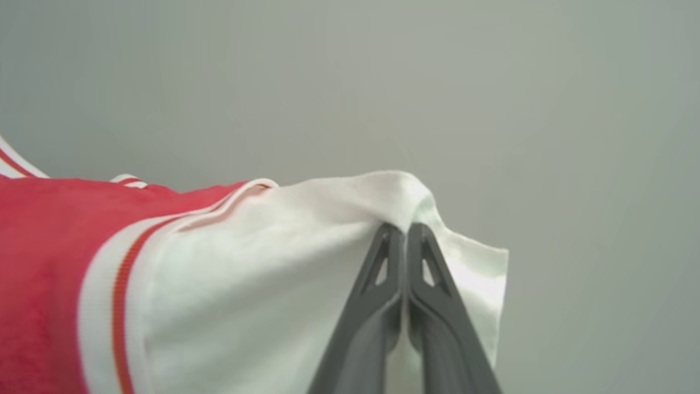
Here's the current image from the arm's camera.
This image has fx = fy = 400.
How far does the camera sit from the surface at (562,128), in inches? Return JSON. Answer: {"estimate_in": 14.6}
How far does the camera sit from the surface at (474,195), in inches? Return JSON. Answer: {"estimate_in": 16.9}
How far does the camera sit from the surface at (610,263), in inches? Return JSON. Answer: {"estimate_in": 16.2}
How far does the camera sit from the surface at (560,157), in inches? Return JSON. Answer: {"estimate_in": 15.1}
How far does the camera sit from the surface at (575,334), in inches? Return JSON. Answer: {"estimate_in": 18.0}
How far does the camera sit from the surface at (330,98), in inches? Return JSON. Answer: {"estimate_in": 17.1}
